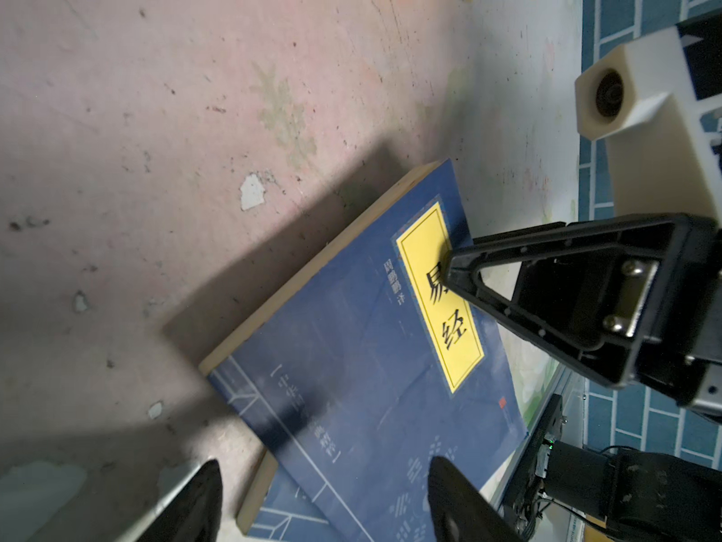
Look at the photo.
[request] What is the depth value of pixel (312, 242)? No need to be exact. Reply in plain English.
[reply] 0.13 m or so.
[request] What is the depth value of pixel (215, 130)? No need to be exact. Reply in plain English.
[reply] 0.10 m or so.
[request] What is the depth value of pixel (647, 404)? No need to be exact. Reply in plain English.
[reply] 0.59 m or so.
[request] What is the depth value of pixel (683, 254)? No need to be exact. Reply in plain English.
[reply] 0.12 m or so.
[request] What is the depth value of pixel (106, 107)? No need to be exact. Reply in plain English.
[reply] 0.08 m or so.
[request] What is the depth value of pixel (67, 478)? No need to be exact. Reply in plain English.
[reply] 0.07 m or so.
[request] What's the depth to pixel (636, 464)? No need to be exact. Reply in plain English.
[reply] It's roughly 0.33 m from the lens.
